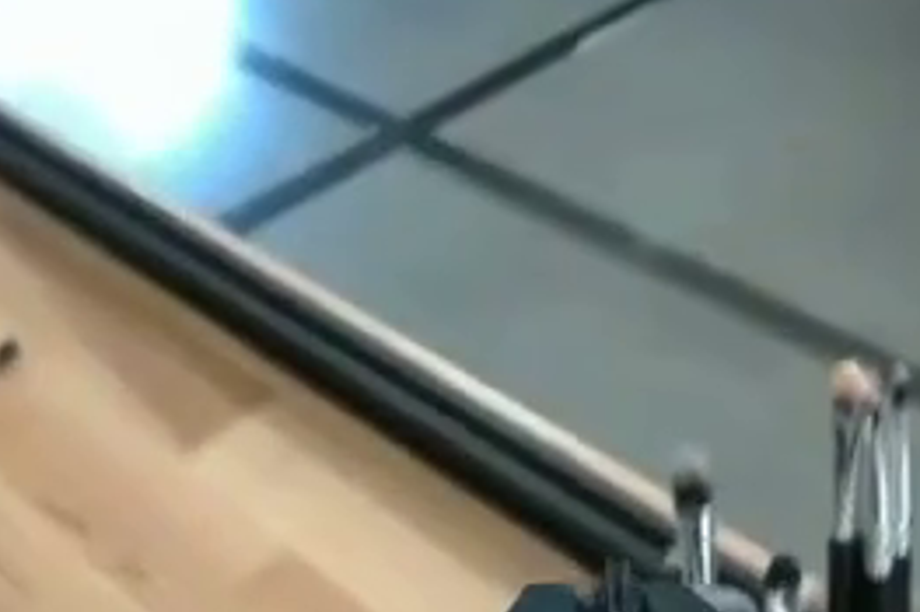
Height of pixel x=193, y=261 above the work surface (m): 0.016
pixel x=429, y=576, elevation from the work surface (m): 0.000
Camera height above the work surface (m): 0.274
